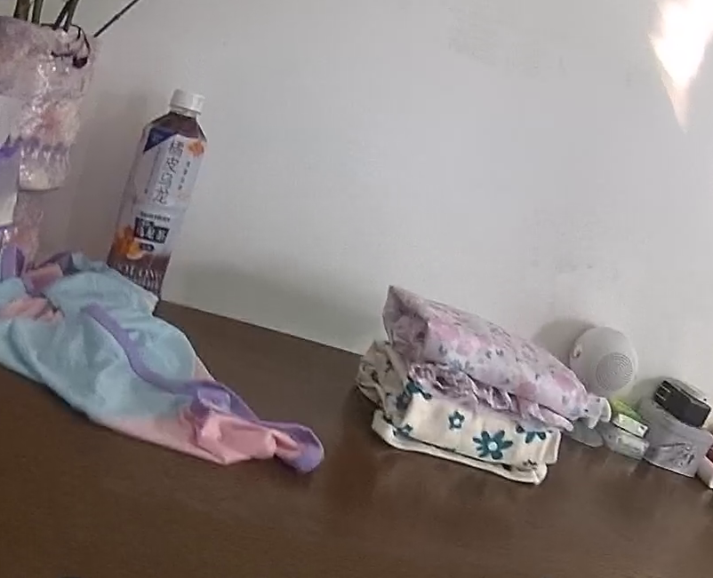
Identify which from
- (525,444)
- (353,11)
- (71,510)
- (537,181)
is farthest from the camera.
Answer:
(537,181)

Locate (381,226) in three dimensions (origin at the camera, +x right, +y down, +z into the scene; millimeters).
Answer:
(28, -68, 715)

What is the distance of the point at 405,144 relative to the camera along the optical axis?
69.5cm

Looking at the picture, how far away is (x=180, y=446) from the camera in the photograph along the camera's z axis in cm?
40.0

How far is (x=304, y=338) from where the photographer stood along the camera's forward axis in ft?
2.334

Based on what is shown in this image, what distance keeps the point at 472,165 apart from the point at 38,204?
448mm

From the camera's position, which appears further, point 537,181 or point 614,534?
point 537,181

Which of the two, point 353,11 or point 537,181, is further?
point 537,181

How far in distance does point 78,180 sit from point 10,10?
8.07 inches

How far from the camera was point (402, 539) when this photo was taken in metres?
0.394

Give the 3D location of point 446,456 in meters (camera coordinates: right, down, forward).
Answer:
(0.076, 0.138, 0.536)

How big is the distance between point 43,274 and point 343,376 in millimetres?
300

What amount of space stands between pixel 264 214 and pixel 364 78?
0.178 metres

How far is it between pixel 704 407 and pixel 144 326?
2.293 ft

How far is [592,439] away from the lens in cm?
74.8

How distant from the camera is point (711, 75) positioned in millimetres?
726

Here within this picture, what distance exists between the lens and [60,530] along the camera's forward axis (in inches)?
11.12

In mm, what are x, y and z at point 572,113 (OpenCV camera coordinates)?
(245, -210, 715)

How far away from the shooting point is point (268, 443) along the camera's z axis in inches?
16.58

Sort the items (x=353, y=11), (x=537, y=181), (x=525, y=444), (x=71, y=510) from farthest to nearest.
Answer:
1. (x=537, y=181)
2. (x=353, y=11)
3. (x=525, y=444)
4. (x=71, y=510)

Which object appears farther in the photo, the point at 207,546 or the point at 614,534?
the point at 614,534

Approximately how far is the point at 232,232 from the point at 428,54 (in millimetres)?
282

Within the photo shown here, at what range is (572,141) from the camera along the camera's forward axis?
72.4cm
